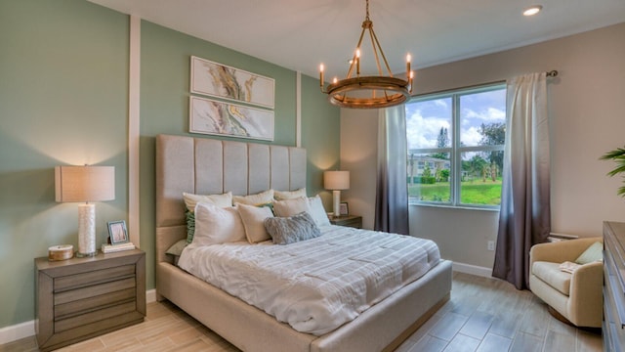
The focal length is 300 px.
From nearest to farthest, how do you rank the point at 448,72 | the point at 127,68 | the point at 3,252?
the point at 3,252, the point at 127,68, the point at 448,72

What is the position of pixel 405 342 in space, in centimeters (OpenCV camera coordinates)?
(71, 126, 227)

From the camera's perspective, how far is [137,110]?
2857mm

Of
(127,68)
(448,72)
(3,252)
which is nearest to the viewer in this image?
(3,252)

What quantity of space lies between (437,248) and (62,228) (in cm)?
332

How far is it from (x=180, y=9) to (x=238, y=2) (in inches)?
22.3

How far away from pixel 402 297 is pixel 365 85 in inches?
60.6

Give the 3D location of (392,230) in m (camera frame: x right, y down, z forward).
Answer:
(1.14, 0.78, 4.30)

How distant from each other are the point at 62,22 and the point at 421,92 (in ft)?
13.0

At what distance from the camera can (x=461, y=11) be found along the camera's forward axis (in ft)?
8.83

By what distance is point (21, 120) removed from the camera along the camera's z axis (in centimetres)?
230

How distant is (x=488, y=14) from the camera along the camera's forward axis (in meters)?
2.74

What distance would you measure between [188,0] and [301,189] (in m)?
2.46

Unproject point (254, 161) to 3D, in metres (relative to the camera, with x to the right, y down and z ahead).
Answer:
(-0.70, -0.17, 3.63)

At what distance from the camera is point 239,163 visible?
3.48 metres

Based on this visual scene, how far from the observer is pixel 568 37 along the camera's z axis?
315 cm

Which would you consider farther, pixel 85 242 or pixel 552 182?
pixel 552 182

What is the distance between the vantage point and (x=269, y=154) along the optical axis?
3.80 meters

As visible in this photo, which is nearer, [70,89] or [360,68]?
[70,89]

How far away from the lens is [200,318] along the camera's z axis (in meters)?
2.37

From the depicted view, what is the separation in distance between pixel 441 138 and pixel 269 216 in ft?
8.68

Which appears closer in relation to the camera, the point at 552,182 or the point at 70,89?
the point at 70,89

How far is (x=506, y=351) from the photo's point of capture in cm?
214
